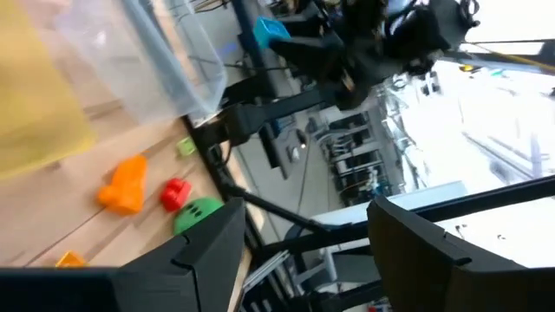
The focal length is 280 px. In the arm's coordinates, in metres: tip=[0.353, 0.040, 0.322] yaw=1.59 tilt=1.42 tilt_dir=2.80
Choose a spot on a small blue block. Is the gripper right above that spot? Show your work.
Small blue block: at (270, 29)
Going straight down, the gripper lands: left of the picture
Offset right in the picture ≈ 0.007 m
Offset up in the picture ≈ 0.266 m
Picture right, in the arm's axes = (cos(yaw), sin(yaw)) = (cos(1.59), sin(1.59)) = (-0.019, 1.000)
Picture up, in the arm's axes = (-sin(yaw), cos(yaw)) = (-1.000, -0.019)
Move = offset right × picture right + offset up × picture up = 0.007 × (-0.019, 1.000) + 0.266 × (-1.000, -0.019) = (-0.266, 0.002) m
New position = tip + move = (0.353, 0.040) + (-0.266, 0.002) = (0.087, 0.042) m
Length of the move = √((-0.266)² + 0.002²) = 0.266 m
Lined up (within 0.02 m)? 0.266 ≥ 0.02, so no
